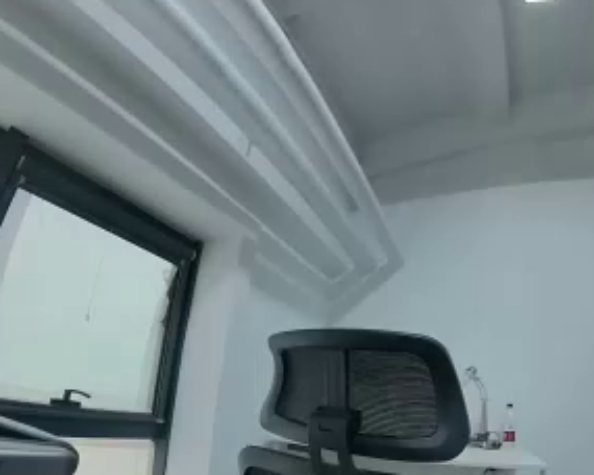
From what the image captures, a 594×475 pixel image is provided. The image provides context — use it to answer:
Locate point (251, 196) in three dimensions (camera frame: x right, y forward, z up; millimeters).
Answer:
(-226, 1605, 205)

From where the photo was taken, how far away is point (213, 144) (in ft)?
4.413

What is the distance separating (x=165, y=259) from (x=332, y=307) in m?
1.226

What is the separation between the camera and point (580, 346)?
131.4 centimetres

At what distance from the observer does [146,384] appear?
120.2cm

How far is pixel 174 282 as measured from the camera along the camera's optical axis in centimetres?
145.4

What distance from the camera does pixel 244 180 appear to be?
5.028ft

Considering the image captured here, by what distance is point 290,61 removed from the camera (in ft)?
3.248

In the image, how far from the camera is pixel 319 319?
2.108 meters

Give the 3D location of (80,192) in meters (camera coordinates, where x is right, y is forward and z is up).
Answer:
(-0.826, 1.111, 0.214)

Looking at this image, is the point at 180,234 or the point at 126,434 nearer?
the point at 126,434

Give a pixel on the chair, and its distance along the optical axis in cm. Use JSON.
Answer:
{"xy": [378, 409], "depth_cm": 38.2}

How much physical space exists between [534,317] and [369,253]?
3.516 feet

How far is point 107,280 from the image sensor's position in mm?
1180

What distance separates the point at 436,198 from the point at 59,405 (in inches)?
98.08

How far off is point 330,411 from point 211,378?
0.908 m

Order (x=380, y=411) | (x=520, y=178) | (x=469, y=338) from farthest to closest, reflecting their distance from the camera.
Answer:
(x=520, y=178)
(x=469, y=338)
(x=380, y=411)

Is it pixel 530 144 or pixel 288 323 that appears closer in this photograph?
pixel 288 323
